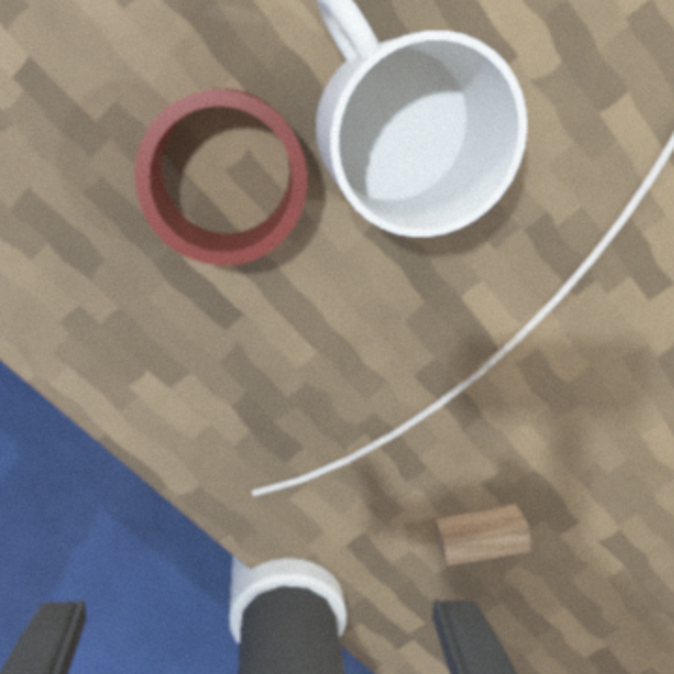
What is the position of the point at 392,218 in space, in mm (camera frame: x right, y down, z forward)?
(28, -62, 345)

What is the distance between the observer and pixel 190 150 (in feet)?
1.256

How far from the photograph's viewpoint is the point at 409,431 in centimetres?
47.0

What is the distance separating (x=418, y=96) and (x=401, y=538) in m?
0.316

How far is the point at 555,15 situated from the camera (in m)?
0.380

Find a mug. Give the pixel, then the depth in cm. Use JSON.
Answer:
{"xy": [416, 124], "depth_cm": 38.9}

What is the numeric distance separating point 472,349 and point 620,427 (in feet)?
0.427

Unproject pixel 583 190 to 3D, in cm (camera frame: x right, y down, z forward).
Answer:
(15.0, -9.0, 41.9)

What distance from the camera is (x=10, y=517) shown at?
634 millimetres

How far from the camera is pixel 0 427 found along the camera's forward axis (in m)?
0.711

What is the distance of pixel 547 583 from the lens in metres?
0.535

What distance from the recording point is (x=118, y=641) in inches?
25.40

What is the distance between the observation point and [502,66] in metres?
0.302

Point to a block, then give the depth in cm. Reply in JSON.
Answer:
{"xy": [483, 534], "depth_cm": 47.8}
